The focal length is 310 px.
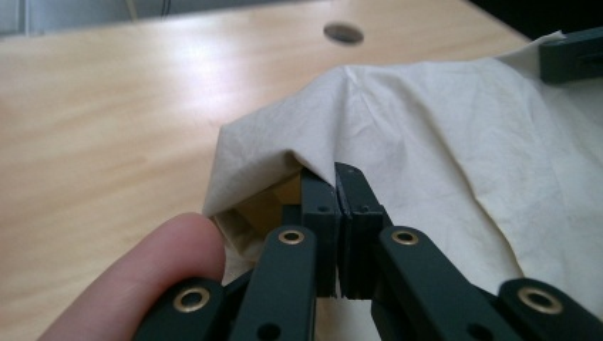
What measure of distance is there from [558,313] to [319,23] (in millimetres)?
377

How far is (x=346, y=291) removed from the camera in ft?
0.272

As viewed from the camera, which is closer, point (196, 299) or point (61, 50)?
point (196, 299)

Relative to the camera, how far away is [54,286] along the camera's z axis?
16.2 cm

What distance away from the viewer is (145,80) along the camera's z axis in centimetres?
26.8

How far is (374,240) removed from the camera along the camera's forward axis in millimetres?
80

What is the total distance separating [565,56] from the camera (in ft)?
0.574

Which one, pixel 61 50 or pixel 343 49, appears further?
pixel 343 49

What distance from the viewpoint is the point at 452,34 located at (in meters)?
0.398

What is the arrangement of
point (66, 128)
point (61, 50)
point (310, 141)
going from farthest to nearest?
point (61, 50) > point (66, 128) > point (310, 141)

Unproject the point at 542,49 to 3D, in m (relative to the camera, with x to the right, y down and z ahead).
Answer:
(0.140, -0.071, 0.179)

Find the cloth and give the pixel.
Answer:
(441, 142)

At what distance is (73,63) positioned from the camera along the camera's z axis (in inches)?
10.57

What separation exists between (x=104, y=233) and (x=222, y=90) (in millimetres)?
149

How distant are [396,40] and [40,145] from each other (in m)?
0.363

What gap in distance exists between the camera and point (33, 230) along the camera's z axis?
0.583 ft

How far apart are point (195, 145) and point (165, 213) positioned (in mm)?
59

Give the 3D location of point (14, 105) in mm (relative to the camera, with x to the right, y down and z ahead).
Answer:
(-216, -49, 231)
